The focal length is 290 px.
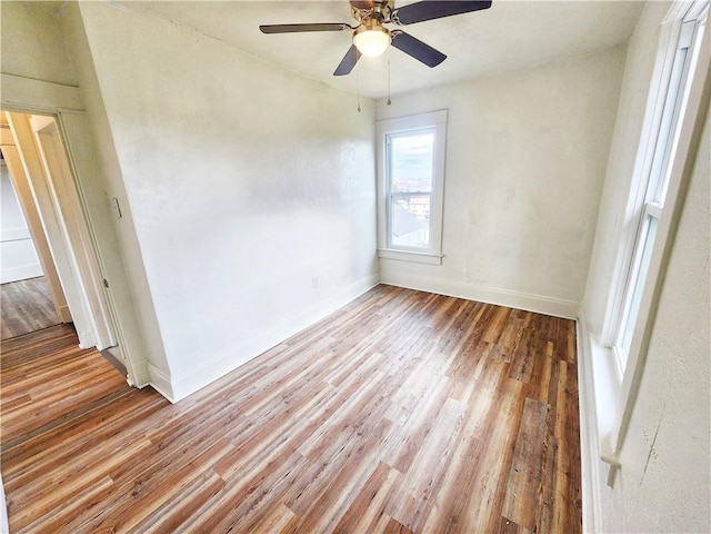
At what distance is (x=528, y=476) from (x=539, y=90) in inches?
123

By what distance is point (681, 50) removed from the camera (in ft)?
4.46

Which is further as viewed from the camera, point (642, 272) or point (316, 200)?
point (316, 200)

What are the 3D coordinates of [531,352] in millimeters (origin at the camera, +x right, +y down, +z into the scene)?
(1523, 735, 2473)

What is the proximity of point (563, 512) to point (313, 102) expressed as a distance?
3417mm

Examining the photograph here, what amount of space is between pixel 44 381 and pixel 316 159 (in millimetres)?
3035

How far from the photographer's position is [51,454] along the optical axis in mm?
1709

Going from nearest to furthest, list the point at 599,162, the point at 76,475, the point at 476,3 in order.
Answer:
1. the point at 476,3
2. the point at 76,475
3. the point at 599,162

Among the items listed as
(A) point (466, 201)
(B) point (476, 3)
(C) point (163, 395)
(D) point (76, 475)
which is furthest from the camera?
(A) point (466, 201)

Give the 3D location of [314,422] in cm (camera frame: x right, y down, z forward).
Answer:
(-26, 101, 187)

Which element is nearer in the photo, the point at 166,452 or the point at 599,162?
the point at 166,452

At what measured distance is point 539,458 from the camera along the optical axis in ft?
5.08

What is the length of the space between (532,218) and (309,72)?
264cm

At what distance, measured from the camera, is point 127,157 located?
173 cm

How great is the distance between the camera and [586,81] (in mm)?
2498

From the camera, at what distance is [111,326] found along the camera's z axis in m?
2.46

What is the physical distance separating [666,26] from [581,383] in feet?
6.81

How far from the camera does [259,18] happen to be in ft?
5.89

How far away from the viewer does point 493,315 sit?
3.16m

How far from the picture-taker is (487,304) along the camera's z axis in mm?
3434

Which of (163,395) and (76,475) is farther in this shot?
(163,395)

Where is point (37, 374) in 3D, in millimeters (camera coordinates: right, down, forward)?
(-2737, 922, 2459)

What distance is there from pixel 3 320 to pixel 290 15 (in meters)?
4.78
